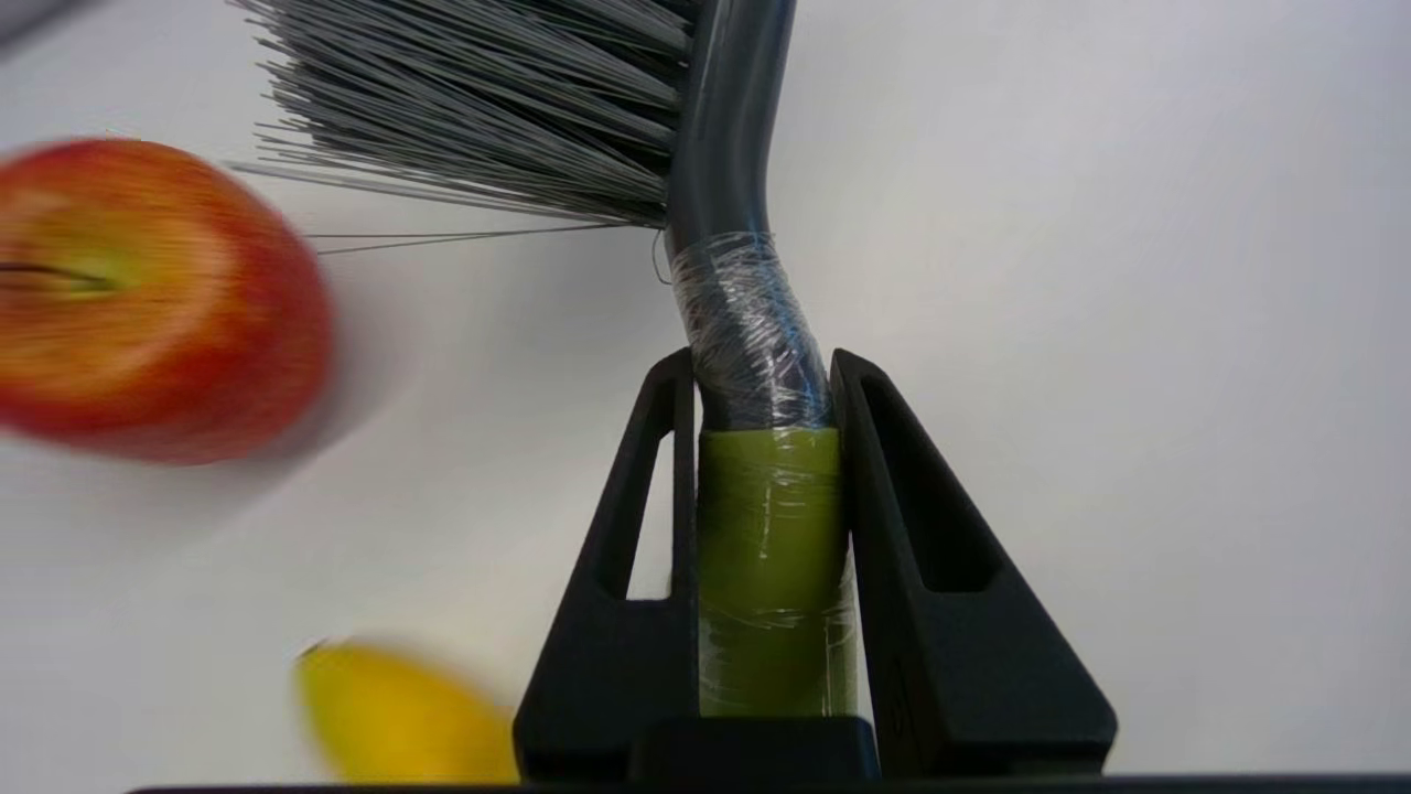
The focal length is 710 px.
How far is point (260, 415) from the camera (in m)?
0.188
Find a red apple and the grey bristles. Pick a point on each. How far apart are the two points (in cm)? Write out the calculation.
Red apple: pixel (143, 298), depth: about 16.0 cm
Grey bristles: pixel (497, 111), depth: about 12.5 cm
Offset across the image: about 9.6 cm
Depth offset = 16.0 - 12.5 = 3.5 cm
Straight-line distance = sqrt(offset across the image^2 + depth offset^2) = sqrt(9.6^2 + 3.5^2) = 10.2 cm
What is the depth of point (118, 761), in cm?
20.0
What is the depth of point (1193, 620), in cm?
21.9
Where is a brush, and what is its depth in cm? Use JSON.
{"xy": [773, 562], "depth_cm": 10.4}
